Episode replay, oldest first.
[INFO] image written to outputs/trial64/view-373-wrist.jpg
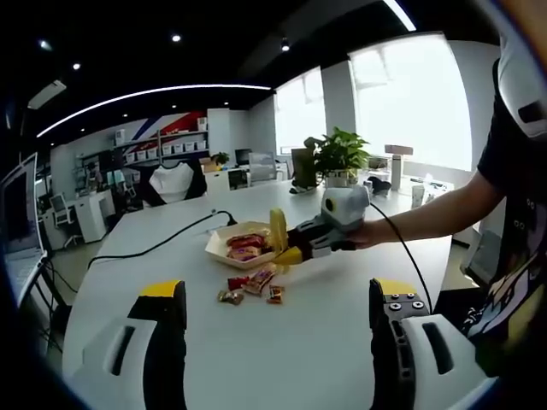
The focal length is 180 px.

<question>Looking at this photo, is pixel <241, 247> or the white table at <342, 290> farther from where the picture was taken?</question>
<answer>Pixel <241, 247></answer>
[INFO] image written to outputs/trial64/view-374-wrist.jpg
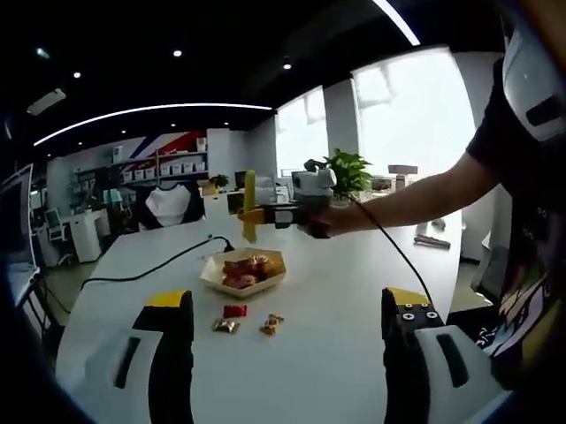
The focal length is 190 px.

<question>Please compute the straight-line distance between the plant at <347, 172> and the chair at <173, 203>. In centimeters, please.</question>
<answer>Around 104.2 cm</answer>
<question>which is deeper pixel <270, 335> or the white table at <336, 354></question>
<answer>Pixel <270, 335></answer>
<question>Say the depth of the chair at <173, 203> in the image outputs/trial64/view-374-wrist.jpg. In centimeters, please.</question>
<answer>Around 101.9 cm</answer>
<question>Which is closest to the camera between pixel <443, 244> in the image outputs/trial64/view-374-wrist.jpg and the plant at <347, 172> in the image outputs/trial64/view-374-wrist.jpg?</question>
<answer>Pixel <443, 244> in the image outputs/trial64/view-374-wrist.jpg</answer>
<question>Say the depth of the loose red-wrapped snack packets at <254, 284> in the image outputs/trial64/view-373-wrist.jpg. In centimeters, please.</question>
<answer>Around 29.5 cm</answer>
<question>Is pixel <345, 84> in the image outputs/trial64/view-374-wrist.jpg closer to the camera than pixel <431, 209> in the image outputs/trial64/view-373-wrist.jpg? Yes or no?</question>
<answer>No</answer>
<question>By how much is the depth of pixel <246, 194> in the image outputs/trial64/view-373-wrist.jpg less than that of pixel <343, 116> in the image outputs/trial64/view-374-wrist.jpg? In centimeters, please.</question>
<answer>152.3 cm</answer>
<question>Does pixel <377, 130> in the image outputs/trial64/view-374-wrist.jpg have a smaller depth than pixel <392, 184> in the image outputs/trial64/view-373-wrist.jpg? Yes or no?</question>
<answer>No</answer>
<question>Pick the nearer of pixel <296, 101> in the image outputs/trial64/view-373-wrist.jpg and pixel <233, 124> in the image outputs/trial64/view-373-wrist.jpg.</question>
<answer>Pixel <296, 101> in the image outputs/trial64/view-373-wrist.jpg</answer>
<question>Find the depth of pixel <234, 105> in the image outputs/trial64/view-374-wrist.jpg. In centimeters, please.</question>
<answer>Around 324.4 cm</answer>
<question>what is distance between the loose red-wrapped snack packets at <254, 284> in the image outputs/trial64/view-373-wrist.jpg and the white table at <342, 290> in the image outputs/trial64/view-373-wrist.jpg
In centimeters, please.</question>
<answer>Around 15.6 cm</answer>
